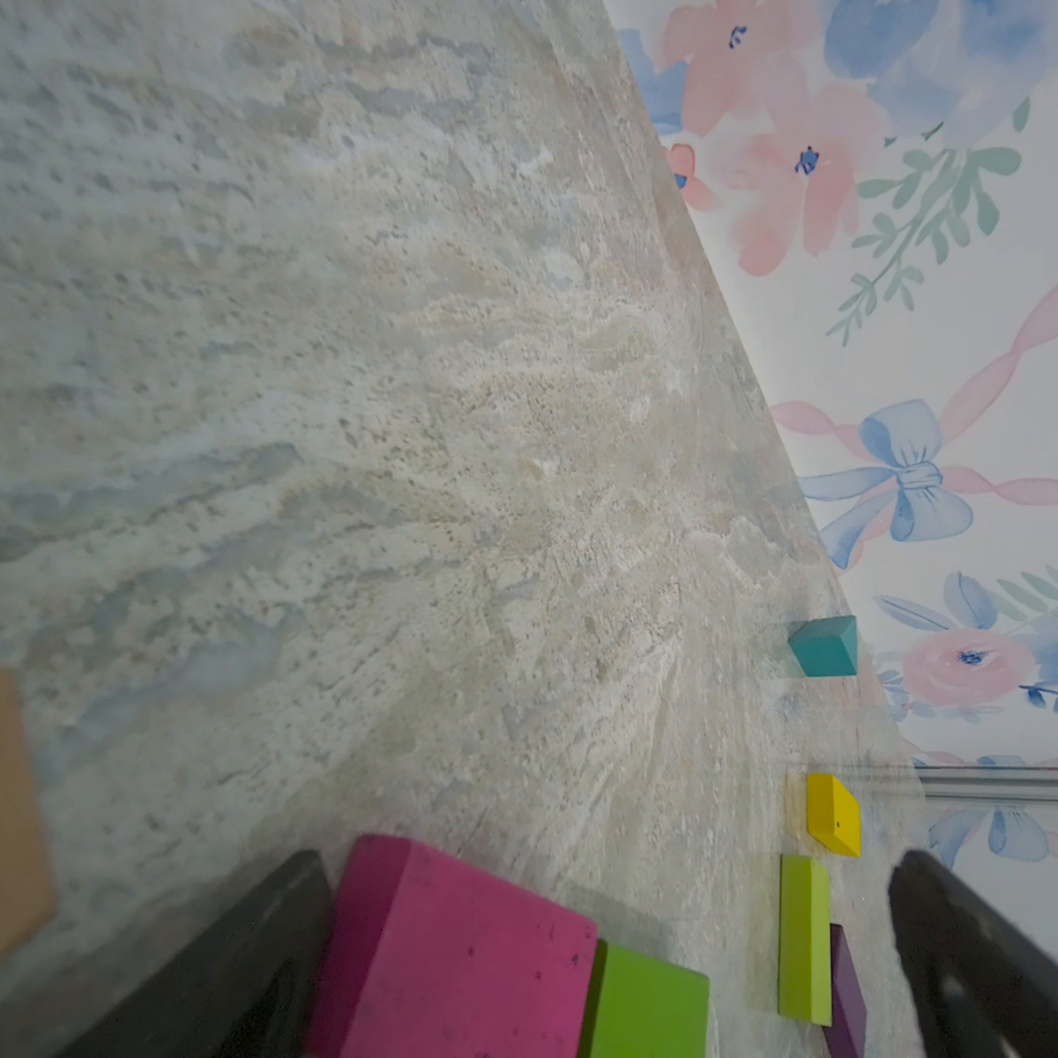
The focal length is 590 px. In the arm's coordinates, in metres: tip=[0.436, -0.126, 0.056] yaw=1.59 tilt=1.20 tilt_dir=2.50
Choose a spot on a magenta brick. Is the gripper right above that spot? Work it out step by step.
Magenta brick: at (457, 952)
Where the gripper would land: (481, 861)
Error right in the image ≈ -0.004 m
Error up in the image ≈ -0.012 m
Image right, in the arm's axes = (cos(yaw), sin(yaw)) = (cos(1.59), sin(1.59)) = (-0.019, 1.000)
Image up, in the arm's axes = (-sin(yaw), cos(yaw)) = (-1.000, -0.019)
Move = error right · image right + error up · image up = -0.004 · (-0.019, 1.000) + (-0.012) · (-1.000, -0.019) = (0.012, -0.004) m
Target = tip + move = (0.436, -0.126) + (0.012, -0.004) = (0.448, -0.130) m
Length of the move = √(0.012² + (-0.004)²) = 0.013 m
Lined up (within 0.02 m)? 0.013 < 0.02, so yes
